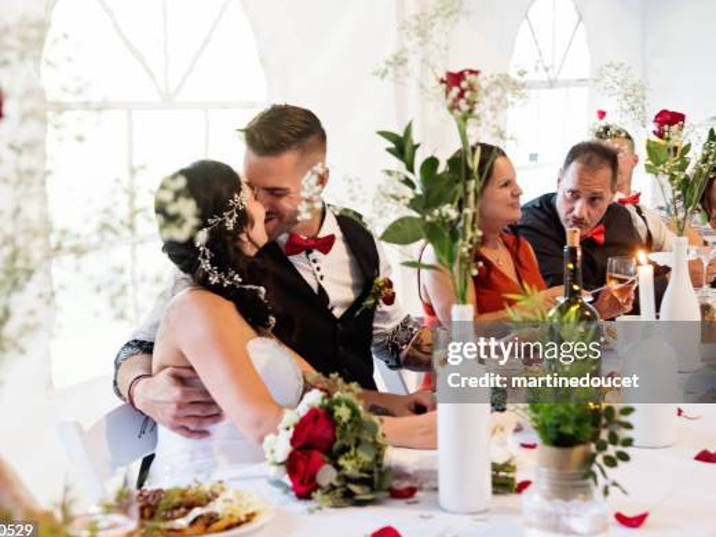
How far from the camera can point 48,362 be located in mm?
3051

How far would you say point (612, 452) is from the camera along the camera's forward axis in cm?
202

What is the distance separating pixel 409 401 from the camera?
2.55m

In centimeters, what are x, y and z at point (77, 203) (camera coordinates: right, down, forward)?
(-84, -20, 334)

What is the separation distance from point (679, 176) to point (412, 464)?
1421mm

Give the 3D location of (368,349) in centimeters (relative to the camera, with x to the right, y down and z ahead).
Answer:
(3, 22, 307)

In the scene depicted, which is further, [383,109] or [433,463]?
[383,109]

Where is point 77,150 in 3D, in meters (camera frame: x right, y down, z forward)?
(-0.85, -0.36, 3.40)

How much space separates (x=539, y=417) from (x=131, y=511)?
605 mm

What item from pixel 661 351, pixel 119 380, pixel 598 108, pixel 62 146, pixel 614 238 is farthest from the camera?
pixel 598 108

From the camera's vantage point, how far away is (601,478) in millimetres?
1927

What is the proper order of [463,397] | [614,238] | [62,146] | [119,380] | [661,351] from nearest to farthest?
[463,397] < [661,351] < [119,380] < [62,146] < [614,238]

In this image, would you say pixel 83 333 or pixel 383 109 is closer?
pixel 83 333

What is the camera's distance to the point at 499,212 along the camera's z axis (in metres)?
3.22

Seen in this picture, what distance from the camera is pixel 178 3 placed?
12.4 feet

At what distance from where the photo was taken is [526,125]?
6522mm

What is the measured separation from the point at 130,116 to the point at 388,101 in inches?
47.2

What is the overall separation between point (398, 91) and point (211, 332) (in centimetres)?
244

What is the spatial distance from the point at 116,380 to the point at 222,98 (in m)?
1.65

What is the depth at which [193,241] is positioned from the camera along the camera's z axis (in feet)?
7.94

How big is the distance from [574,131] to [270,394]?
5.05m

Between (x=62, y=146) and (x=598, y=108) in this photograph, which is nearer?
(x=62, y=146)

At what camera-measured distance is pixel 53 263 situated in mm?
3101
